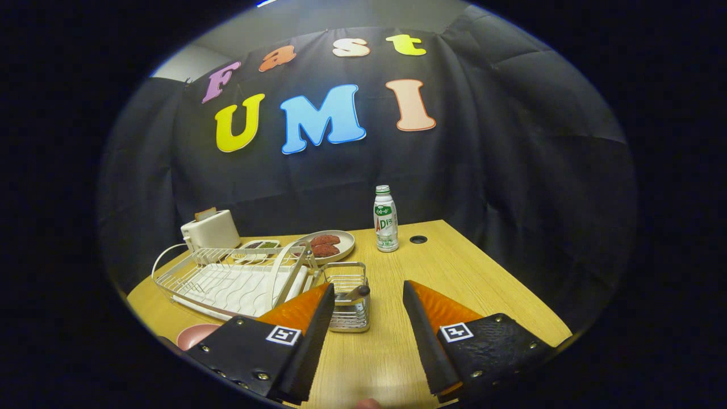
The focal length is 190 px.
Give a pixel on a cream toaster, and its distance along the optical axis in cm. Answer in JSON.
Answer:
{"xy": [210, 230], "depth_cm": 46.0}

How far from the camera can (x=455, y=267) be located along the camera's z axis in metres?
0.361

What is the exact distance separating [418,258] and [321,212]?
0.446 meters

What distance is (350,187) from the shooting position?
2.293ft

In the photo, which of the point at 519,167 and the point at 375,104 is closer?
the point at 519,167

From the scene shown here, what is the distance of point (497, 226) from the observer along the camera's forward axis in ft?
2.166

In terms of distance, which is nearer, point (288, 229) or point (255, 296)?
point (255, 296)

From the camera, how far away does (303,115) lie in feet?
2.039

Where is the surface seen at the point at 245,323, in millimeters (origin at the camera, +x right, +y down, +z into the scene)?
(-64, 66, 63)

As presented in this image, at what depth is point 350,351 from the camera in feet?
0.583

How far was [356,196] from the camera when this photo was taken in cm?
70.8

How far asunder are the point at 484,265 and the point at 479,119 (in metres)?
0.695

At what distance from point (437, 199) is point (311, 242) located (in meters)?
0.512

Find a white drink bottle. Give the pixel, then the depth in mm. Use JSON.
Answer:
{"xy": [385, 218], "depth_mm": 468}

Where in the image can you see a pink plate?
(196, 335)

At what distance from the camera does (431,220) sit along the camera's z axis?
0.735 m

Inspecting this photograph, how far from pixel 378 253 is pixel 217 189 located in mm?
838

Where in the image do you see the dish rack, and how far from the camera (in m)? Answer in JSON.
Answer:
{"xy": [227, 279], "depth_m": 0.355}

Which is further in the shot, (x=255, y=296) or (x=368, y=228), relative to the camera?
(x=368, y=228)

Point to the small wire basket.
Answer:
[349,304]

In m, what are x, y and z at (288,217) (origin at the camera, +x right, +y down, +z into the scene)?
(-0.338, 0.028, 0.737)

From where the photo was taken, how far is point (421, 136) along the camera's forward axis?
0.644m

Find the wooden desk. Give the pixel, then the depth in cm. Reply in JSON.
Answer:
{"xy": [454, 267], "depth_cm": 36.1}
